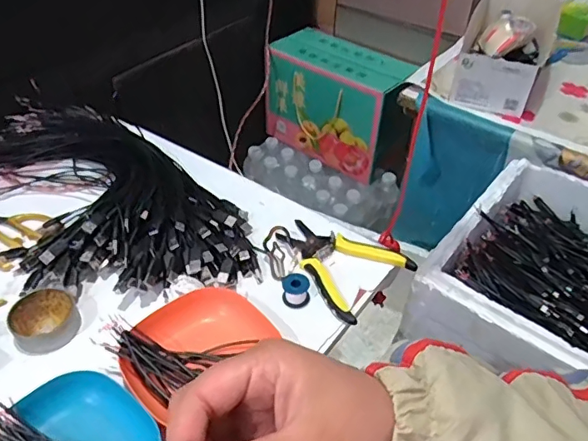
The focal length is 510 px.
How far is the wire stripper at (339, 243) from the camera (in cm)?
60.5
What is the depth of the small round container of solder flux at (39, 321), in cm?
53.0
